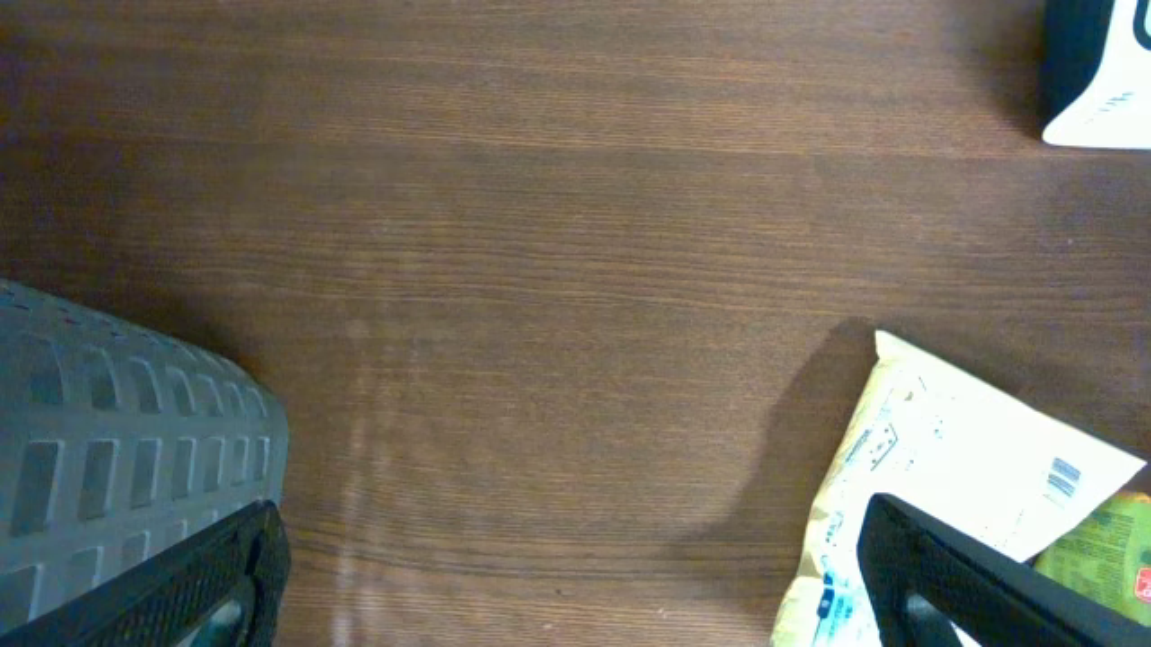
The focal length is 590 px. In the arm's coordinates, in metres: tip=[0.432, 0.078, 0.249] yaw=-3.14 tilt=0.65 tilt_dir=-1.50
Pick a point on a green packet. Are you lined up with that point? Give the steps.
Green packet: pixel (1097, 559)
Where the gripper would land, going straight down: (596, 463)
Offset right in the image ≈ 0.249 m
Offset up in the image ≈ -0.041 m
Image right, in the arm's axes = (cos(yaw), sin(yaw)) = (cos(-3.14), sin(-3.14)) = (-1.000, -0.002)
Image up, in the arm's axes = (-sin(yaw), cos(yaw)) = (0.002, -1.000)
Move = offset right × image right + offset up × image up = 0.249 × (-1.000, -0.002) + (-0.041) × (0.002, -1.000) = (-0.249, 0.041) m
Goal = tip + move = (0.432, 0.078) + (-0.249, 0.041) = (0.183, 0.119) m
Length of the move = √((-0.249)² + 0.041²) = 0.252 m
Lined up (within 0.02 m)? 0.252 ≥ 0.02, so no
